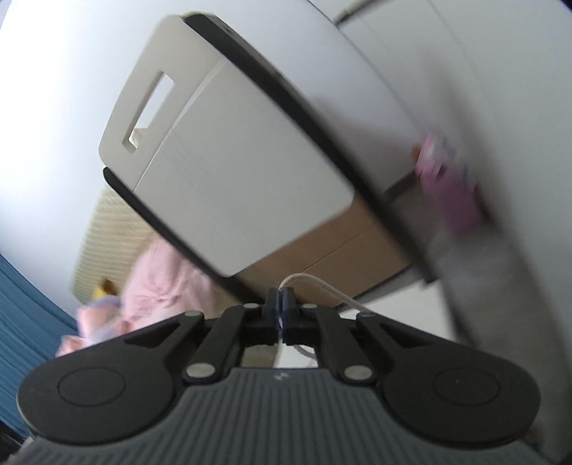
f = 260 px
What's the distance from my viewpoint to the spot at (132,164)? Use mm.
394 mm

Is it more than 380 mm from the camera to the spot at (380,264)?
Yes

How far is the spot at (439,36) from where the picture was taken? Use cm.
24.3 cm

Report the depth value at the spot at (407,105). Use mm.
818 mm

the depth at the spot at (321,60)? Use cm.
86.4 cm

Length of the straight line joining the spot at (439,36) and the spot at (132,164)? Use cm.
51.3 cm

